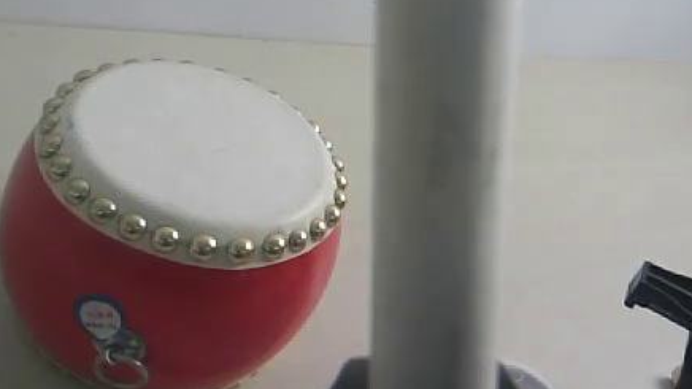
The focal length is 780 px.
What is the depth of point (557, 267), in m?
0.574
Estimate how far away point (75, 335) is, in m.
0.321
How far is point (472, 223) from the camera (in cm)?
7.0
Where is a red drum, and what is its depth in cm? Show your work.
Location: (175, 199)
Edges: (9, 178), (325, 284)
Size in pixels = sqrt((325 - 9)^2 + (284 - 178)^2) = 333 px
True size ≈ 13.9 cm
Depth = focal length * true size / size in pixels = 780 * 13.9 / 333 = 32.6 cm
